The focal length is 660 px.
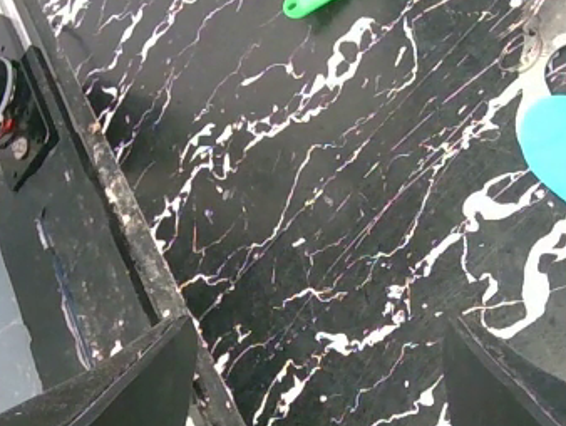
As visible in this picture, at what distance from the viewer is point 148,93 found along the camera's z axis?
0.493 meters

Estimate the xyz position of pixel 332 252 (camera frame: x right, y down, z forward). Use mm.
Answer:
(27, 21, 352)

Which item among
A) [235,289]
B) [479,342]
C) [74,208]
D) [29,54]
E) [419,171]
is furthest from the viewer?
[29,54]

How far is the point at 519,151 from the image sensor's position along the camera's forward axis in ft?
0.968

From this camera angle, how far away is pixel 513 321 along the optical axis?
11.03 inches

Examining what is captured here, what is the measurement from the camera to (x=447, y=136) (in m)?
0.322

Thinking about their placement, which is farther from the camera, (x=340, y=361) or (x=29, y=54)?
(x=29, y=54)

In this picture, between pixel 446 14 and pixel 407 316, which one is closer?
pixel 407 316

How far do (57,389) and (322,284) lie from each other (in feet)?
0.844

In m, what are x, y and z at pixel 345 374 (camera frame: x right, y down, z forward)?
(0.032, 0.082, 0.330)

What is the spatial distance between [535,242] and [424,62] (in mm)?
114

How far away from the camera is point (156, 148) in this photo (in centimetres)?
47.3

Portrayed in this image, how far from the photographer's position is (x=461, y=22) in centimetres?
33.1

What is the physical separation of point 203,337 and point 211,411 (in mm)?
44

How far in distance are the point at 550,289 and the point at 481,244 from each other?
38 millimetres

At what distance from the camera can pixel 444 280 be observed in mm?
306

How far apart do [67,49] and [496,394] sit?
0.555 m

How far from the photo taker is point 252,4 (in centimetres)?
43.9

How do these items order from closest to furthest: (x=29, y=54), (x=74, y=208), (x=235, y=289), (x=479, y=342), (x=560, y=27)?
1. (x=479, y=342)
2. (x=560, y=27)
3. (x=235, y=289)
4. (x=74, y=208)
5. (x=29, y=54)

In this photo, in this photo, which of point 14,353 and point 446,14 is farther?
point 14,353

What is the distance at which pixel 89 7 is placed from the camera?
57.4 cm

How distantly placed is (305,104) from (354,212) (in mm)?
78

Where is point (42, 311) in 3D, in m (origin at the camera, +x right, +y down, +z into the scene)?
(-0.187, 0.077, 0.522)
